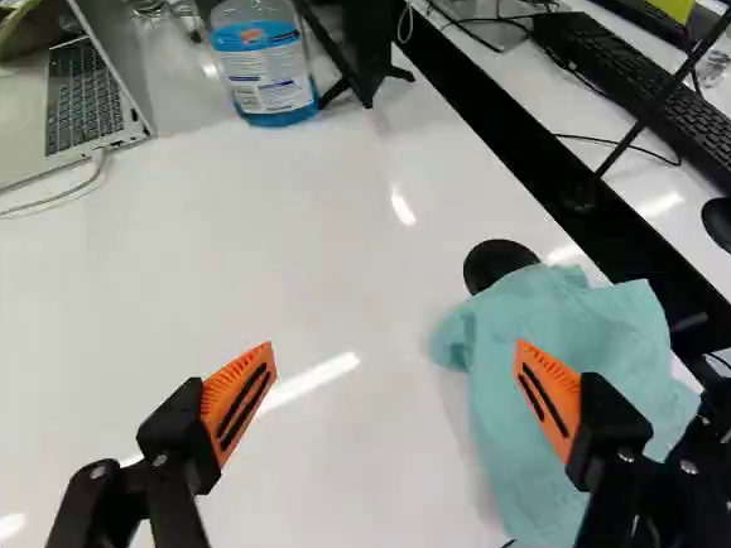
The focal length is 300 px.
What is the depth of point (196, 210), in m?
0.349
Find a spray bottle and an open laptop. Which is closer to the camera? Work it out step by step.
Spray bottle: at (265, 62), depth ~ 33.5 cm
Open laptop: at (92, 96), depth ~ 41.3 cm
Compare the depths: 33.5 < 41.3
Answer: spray bottle
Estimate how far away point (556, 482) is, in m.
0.213
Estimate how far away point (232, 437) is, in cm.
13.7
